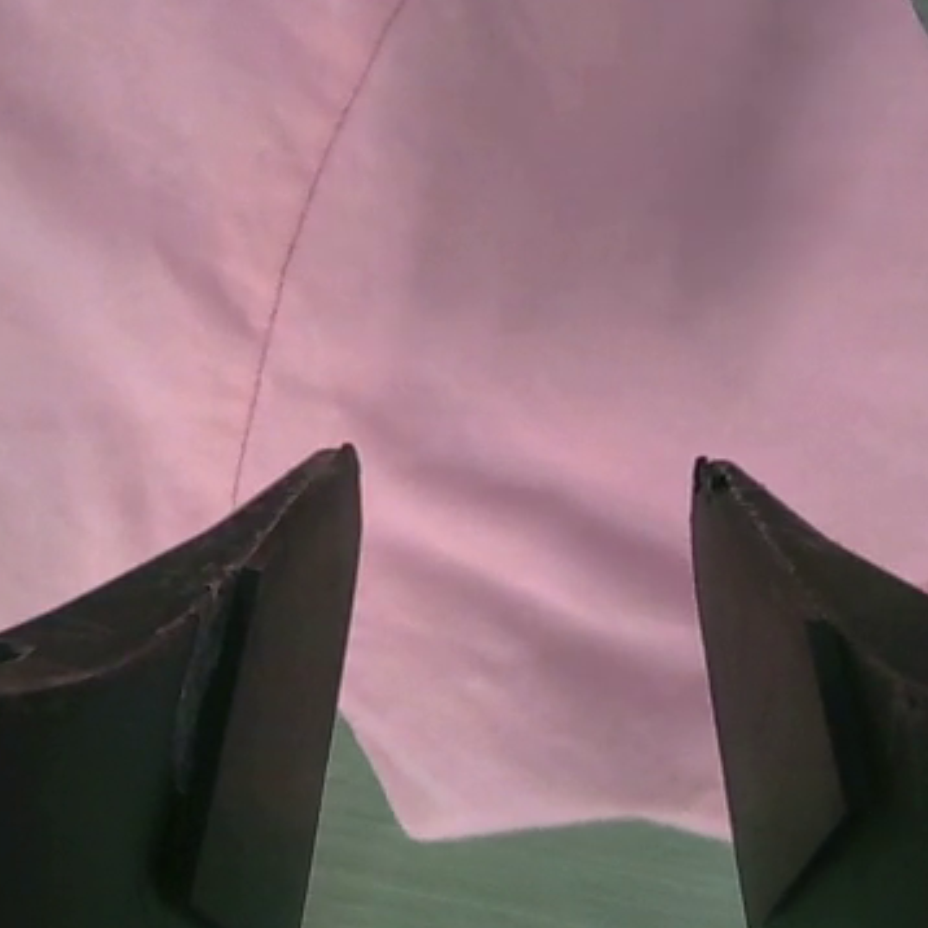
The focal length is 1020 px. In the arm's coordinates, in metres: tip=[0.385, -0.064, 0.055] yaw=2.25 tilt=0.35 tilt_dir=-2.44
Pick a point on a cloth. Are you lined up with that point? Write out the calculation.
Cloth: at (208, 107)
Going straight down, the gripper lands at: (529, 355)
Offset right in the picture ≈ -0.050 m
Offset up in the picture ≈ 0.045 m
Picture right, in the arm's axes = (cos(yaw), sin(yaw)) = (cos(2.25), sin(2.25)) = (-0.628, 0.778)
Picture up, in the arm's axes = (-sin(yaw), cos(yaw)) = (-0.778, -0.628)
Move = offset right × picture right + offset up × picture up = -0.050 × (-0.628, 0.778) + 0.045 × (-0.778, -0.628) = (-0.004, -0.067) m
Target = tip + move = (0.385, -0.064) + (-0.004, -0.067) = (0.381, -0.131) m
Length of the move = √((-0.004)² + (-0.067)²) = 0.067 m
Lined up (within 0.02 m)? 0.067 ≥ 0.02, so no
